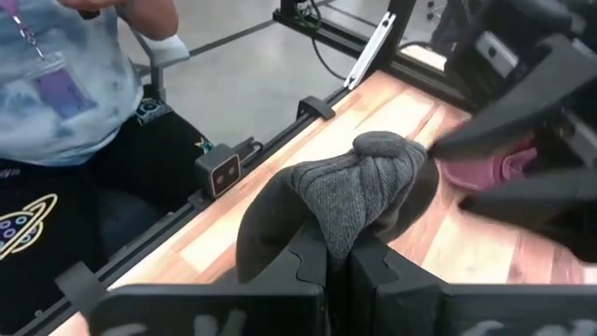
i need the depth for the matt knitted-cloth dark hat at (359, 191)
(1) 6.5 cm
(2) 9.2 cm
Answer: 2
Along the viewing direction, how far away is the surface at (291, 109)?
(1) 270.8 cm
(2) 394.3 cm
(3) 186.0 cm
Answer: 3
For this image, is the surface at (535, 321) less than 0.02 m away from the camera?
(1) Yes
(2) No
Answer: 2
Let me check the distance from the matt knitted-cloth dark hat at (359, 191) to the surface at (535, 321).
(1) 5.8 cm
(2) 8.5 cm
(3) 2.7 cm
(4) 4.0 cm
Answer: 1
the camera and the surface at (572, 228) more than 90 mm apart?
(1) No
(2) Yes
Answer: 2
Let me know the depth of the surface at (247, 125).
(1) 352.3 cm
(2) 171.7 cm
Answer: 2
